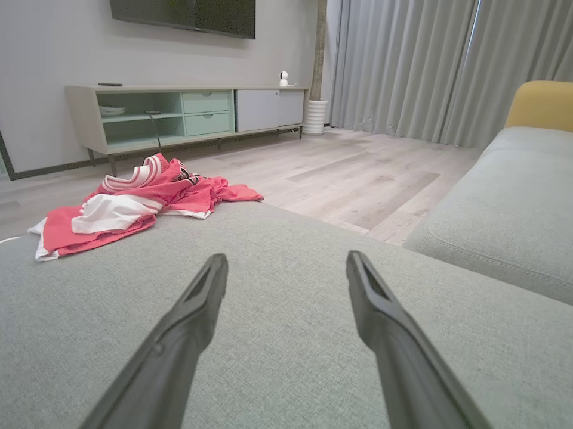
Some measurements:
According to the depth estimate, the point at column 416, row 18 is 10.6 ft from the camera.
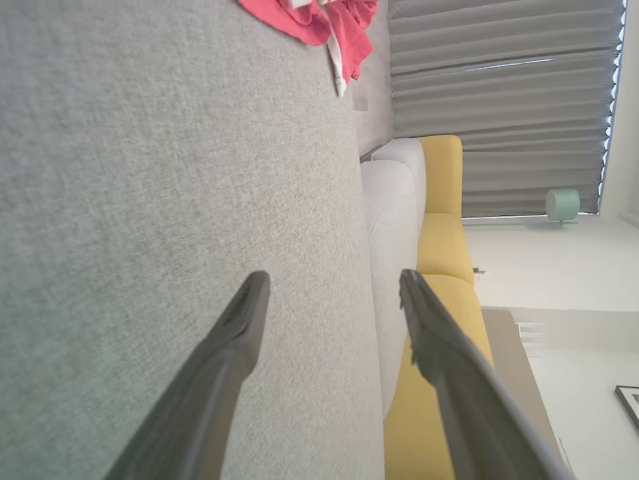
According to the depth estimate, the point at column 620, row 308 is 5.6 ft from the camera.
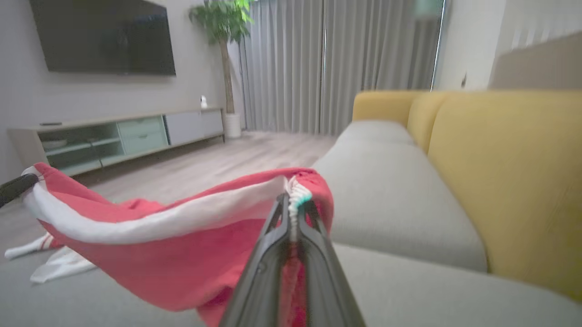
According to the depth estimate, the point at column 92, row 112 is 6.4 ft from the camera.
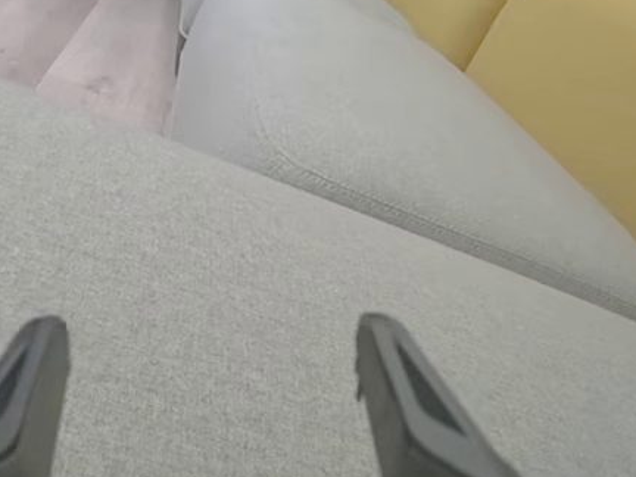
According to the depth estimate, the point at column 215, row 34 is 3.8 ft from the camera.
